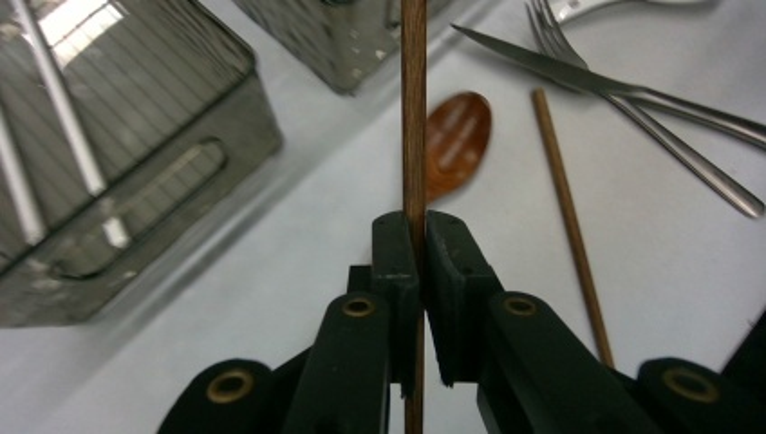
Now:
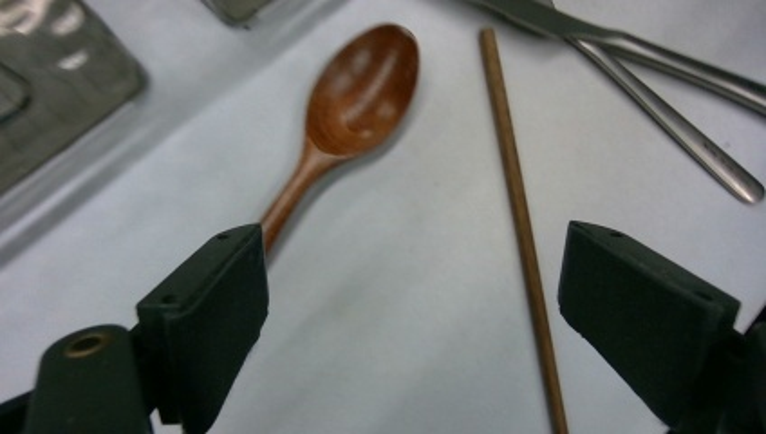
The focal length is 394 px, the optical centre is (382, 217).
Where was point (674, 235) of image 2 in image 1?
[695, 246]
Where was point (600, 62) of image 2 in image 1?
[628, 111]
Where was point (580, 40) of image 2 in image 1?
[611, 95]
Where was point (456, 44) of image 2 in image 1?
[514, 101]
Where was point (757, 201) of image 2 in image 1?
[759, 216]
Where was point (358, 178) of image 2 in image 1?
[447, 209]
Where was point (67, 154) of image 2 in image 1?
[228, 198]
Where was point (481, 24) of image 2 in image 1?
[533, 85]
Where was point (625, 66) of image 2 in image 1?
[648, 113]
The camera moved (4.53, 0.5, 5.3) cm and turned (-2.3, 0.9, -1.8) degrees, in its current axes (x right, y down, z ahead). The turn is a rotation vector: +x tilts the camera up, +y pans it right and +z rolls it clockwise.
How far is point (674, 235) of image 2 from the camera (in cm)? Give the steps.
Match in image 1: (695, 246)
Lens distortion: small
Corrected for the turn = (695, 246) rotated by (2.3, -0.9, 1.8) degrees = (683, 239)
Shift in x = 683 - 674 = 9 px, too small to triangulate
Depth by eye ≈ 18.2 cm
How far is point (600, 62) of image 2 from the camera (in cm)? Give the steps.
Match in image 1: (628, 111)
Lens distortion: small
Corrected for the turn = (628, 111) rotated by (2.3, -0.9, 1.8) degrees = (626, 103)
Shift in y = 103 - 62 = 41 px
Pixels from centre = 103 - 217 = -114 px
Depth = (focal length × move down - pixels from centre × move ahead) / shift = (394 × 0.5 - (-114) × 5.3) / 41 = (197 - (-604.2)) / 41 = 801.2 / 41 = 19.5 cm
